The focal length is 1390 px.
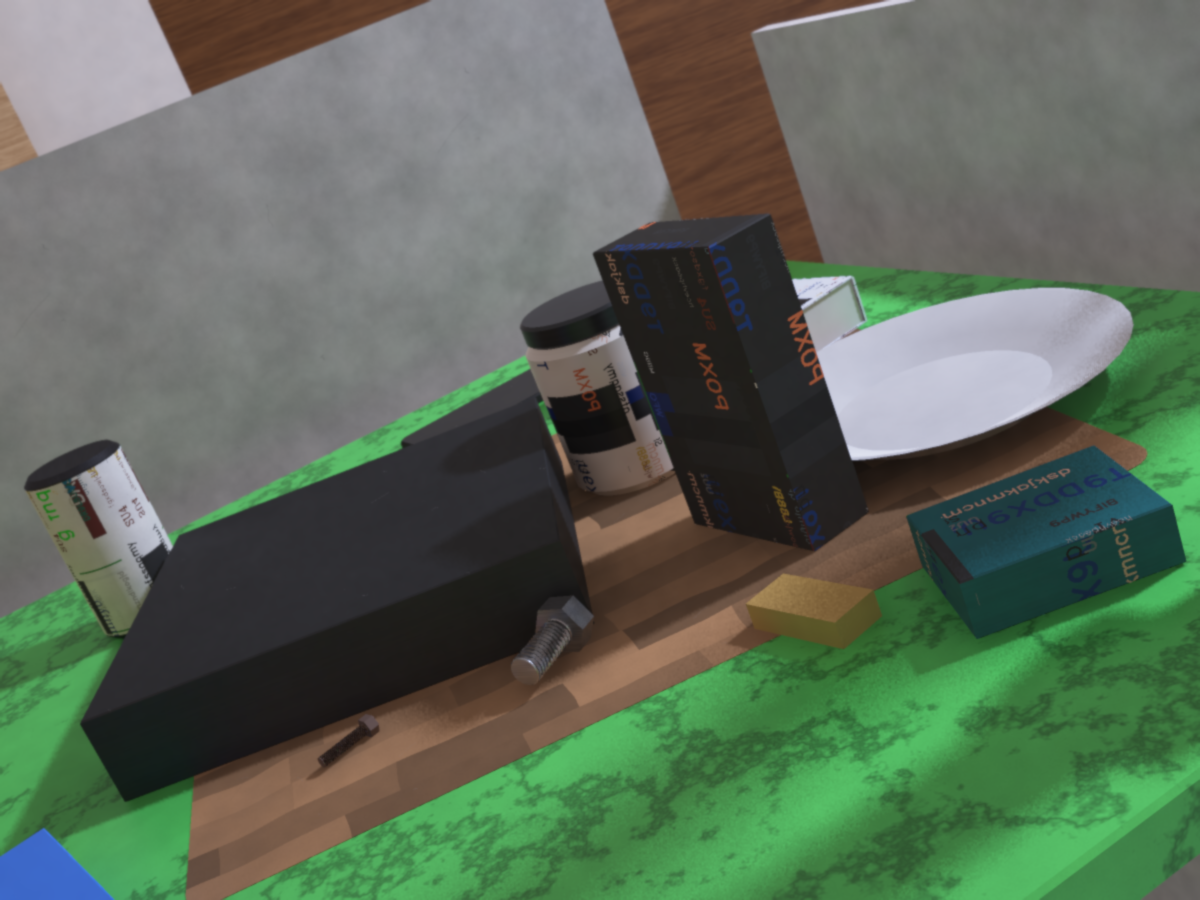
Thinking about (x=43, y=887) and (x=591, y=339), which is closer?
(x=43, y=887)

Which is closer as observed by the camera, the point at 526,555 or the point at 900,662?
the point at 900,662

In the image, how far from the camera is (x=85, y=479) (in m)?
0.896

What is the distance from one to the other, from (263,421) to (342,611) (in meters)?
0.563

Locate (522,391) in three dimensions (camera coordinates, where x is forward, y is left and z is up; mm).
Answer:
(1103, 62, 46)

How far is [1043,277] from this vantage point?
3.592 ft

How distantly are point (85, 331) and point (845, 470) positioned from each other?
2.379ft

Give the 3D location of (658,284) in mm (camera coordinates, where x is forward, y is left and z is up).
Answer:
(681, -29, 81)

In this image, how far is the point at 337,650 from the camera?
0.694m

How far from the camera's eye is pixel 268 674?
0.694 meters

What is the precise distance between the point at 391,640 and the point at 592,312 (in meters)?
0.231

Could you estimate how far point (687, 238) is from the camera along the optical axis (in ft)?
2.181

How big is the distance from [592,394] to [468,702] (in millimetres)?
220

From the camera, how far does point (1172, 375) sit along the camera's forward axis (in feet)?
2.375

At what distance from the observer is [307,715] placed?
2.308ft

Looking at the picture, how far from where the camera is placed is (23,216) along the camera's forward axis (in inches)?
44.06

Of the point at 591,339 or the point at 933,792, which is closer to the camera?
the point at 933,792
